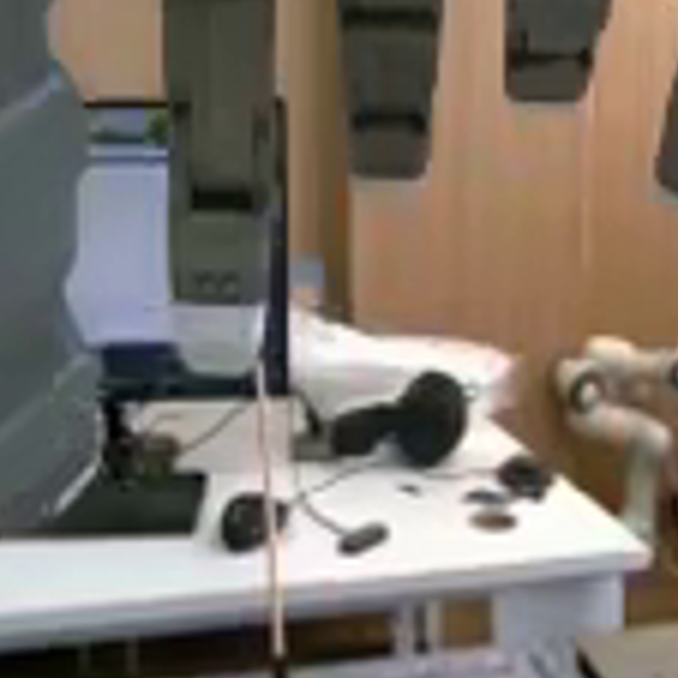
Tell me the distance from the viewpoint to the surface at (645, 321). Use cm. 318.7 cm from the camera.
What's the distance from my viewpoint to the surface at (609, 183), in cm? 309.3 cm or so.
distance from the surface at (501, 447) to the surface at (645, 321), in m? Approximately 2.124 m.
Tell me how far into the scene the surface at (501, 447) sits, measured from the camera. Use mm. The camera is 1287 mm from the surface at (501, 447).
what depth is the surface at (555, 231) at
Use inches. 116.0 in, roughly.
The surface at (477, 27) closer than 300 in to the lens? Yes
